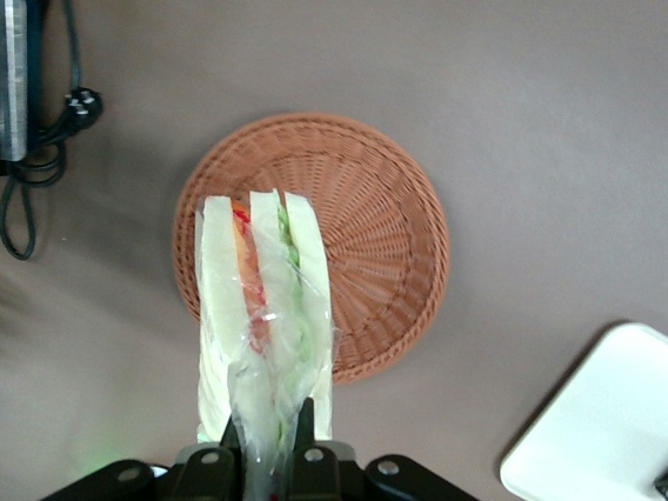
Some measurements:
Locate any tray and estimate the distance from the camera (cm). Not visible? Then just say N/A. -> (609, 439), 55.6 centimeters
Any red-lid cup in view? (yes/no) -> no
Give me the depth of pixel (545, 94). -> 47.4 centimeters
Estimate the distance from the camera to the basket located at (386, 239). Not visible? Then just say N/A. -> 50.9 centimeters
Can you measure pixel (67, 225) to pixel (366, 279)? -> 37.1 centimeters
